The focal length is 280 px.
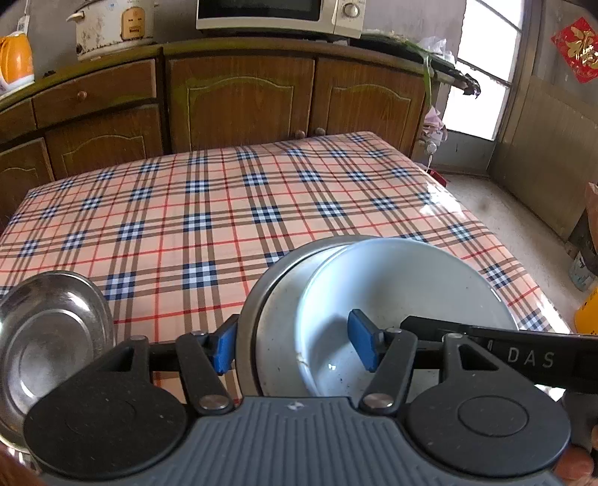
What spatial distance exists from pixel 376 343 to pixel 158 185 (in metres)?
0.452

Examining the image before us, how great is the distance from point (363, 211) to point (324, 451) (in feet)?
1.356

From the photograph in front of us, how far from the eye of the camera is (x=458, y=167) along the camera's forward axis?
1785 mm

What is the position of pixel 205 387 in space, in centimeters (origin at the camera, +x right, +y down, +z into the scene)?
(-2.5, 3.5, 6.5)

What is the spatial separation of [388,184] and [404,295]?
1.299ft

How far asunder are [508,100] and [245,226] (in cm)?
237.0

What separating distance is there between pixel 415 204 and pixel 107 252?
497mm

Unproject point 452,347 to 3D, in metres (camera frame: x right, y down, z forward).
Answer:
(0.053, 0.032, 0.081)

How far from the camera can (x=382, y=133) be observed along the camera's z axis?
2.537ft

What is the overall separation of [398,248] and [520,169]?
7.452 ft

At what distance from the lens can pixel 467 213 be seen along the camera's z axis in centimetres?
45.1

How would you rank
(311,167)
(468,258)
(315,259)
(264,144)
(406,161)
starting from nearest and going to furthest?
(315,259)
(468,258)
(311,167)
(406,161)
(264,144)

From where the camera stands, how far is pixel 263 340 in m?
0.110

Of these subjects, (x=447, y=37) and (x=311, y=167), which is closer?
(x=311, y=167)

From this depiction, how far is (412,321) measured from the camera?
0.139 m

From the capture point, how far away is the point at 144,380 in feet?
0.211

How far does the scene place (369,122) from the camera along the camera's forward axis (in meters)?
0.740

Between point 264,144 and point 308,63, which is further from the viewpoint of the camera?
point 264,144

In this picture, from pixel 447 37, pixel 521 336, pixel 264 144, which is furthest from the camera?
pixel 447 37

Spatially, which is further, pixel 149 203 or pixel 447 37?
pixel 447 37

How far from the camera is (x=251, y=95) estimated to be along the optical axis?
0.614 m

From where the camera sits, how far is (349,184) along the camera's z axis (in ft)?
1.623

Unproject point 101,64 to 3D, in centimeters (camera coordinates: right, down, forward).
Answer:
(-47.4, -46.0, 42.4)
